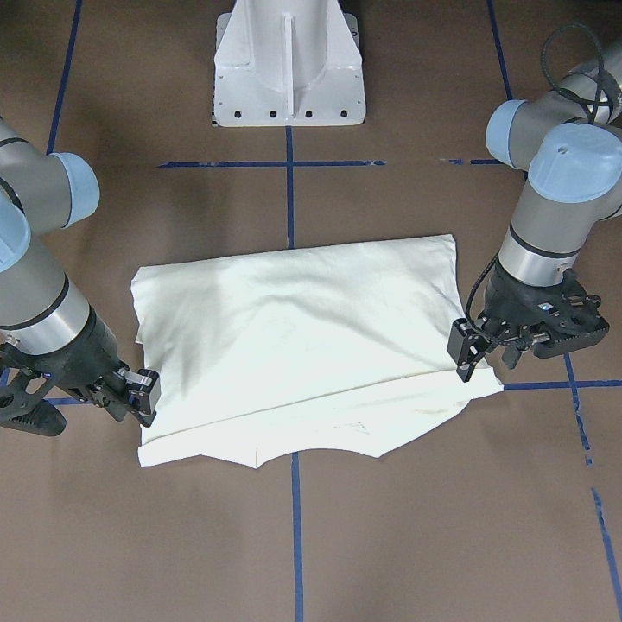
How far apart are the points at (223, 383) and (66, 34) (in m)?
0.75
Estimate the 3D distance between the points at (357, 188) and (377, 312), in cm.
22.8
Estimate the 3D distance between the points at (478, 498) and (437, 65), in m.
0.78
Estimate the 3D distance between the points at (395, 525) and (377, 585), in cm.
7.4
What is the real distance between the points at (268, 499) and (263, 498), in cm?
0.7
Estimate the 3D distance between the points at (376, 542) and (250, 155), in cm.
64.0
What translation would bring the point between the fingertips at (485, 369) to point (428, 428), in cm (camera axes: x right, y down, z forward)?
-6.9, 8.4, 3.8
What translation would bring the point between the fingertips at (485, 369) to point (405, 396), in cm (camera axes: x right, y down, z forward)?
-9.9, 4.2, 4.1
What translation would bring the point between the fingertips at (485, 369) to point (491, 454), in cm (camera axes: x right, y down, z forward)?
1.8, 12.0, 3.5
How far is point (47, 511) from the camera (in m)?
0.75
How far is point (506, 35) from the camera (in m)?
1.14
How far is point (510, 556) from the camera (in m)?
0.76
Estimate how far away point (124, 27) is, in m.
1.12
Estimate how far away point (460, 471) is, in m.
0.80
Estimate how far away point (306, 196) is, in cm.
96.8
